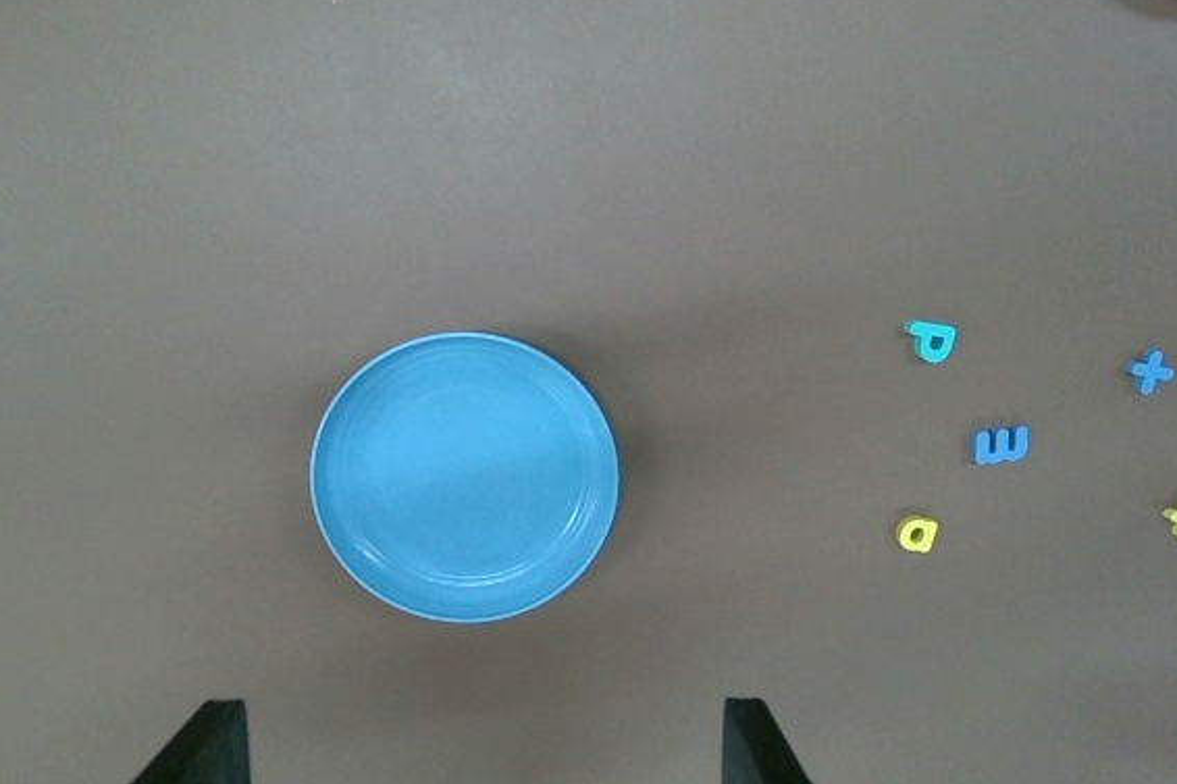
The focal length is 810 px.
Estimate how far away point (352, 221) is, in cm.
49.6
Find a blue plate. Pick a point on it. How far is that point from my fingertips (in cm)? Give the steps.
Where the fingertips would meet: at (488, 716), depth ≈ 16.4 cm
Blue plate: at (464, 471), depth ≈ 53.6 cm
Forward = object depth − fingertip depth = 53.6 − 16.4 = 37.2 cm
Right of the fingertips ≈ -3.9 cm
Down from the fingertips ≈ -2.3 cm
Straight-line distance = √(forward² + right² + down²) = √(37.2² + (-3.9)² + (-2.3)²) = 37.5 cm
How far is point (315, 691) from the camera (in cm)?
57.9
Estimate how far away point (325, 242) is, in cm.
49.9
